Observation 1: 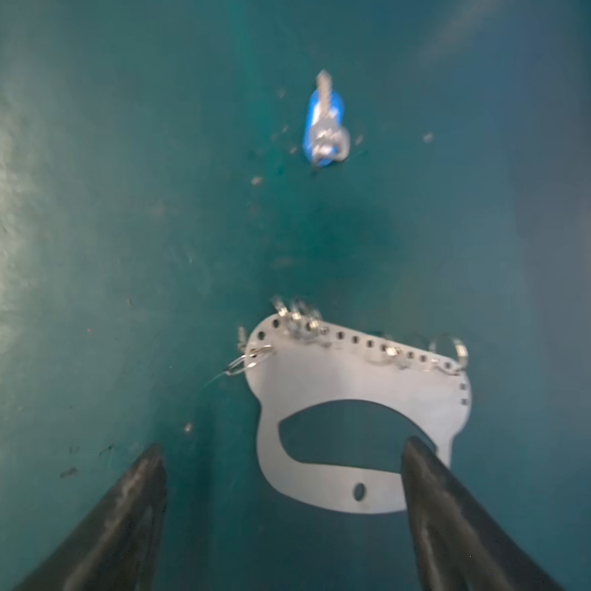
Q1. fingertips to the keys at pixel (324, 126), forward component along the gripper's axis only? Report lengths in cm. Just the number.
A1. 15.5

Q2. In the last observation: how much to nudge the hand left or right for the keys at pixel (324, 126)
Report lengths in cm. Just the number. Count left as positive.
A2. -3.1

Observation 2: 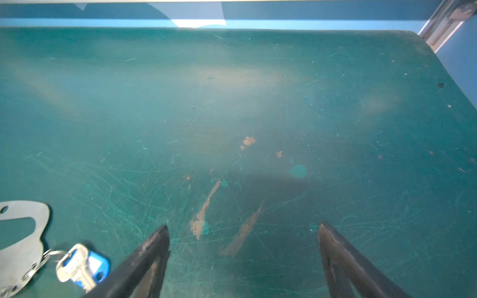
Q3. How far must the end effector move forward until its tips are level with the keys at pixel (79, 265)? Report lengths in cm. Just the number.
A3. 2.8

